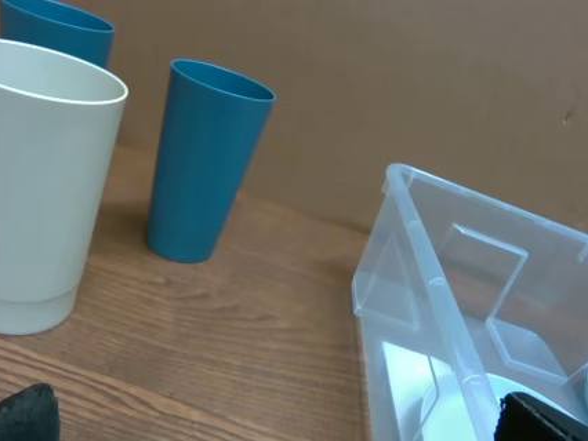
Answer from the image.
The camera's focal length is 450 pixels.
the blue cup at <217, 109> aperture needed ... 74 millimeters
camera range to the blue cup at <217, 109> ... 340 millimeters
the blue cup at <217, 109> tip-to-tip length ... 180 millimeters
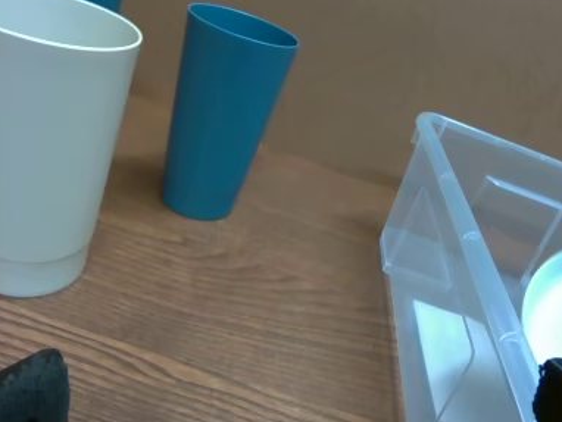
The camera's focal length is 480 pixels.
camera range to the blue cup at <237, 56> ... 340 millimeters
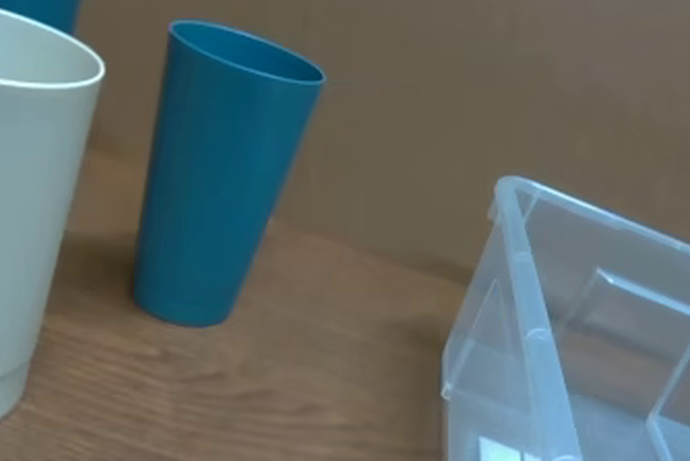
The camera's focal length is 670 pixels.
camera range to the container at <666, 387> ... 511 millimeters
